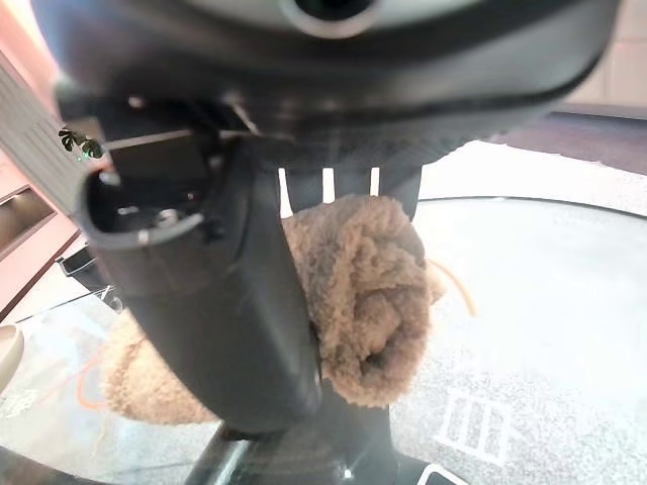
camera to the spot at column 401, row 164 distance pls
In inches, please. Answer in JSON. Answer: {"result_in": 2.7}
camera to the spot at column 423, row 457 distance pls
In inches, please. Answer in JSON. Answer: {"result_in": 4.1}
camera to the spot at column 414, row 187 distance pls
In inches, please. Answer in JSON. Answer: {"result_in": 3.8}
